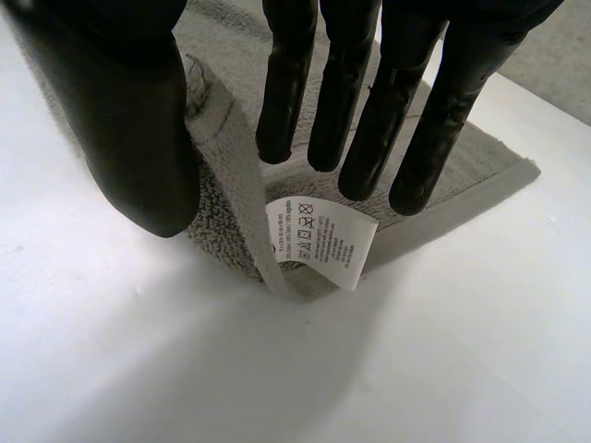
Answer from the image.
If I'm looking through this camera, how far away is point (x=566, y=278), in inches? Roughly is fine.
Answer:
10 in
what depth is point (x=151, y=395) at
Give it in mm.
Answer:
132 mm
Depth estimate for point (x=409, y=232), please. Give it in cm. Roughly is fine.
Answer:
23 cm
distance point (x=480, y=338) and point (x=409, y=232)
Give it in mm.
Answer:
72 mm
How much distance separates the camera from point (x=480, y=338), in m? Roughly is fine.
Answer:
0.19 m
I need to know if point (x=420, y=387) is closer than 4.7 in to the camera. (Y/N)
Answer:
N
